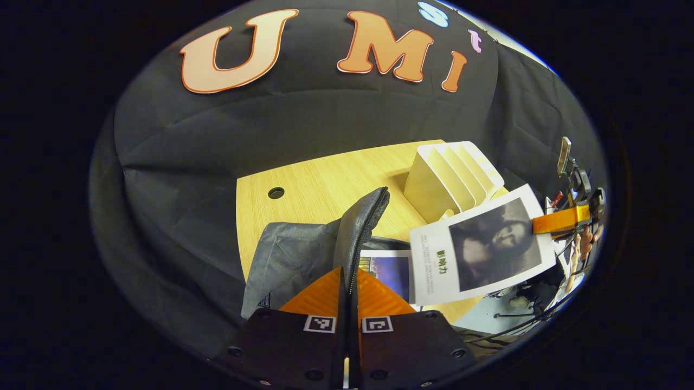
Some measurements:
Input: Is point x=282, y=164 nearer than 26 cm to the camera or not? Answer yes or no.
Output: no
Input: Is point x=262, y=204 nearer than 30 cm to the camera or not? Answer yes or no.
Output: no
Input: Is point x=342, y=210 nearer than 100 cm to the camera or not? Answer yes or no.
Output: yes
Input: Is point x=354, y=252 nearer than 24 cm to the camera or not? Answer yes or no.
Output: yes
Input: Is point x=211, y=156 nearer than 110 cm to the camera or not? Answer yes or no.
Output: yes
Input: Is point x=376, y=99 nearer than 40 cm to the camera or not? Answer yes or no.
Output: no
